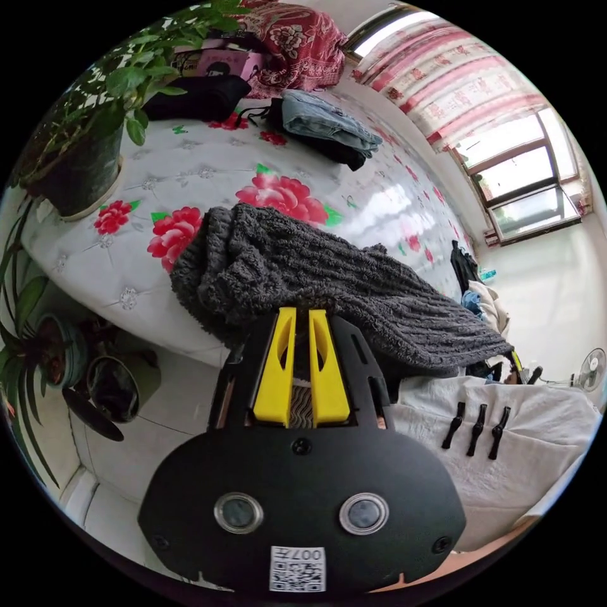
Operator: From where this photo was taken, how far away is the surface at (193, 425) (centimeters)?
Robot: 75.6 cm
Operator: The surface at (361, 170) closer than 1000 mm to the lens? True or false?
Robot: true
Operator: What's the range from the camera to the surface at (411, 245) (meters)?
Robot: 0.563 m
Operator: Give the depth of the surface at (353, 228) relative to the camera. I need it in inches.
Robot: 16.0 in
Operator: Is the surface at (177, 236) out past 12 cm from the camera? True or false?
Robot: true
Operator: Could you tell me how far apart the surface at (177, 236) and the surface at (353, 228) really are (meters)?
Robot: 0.376 m
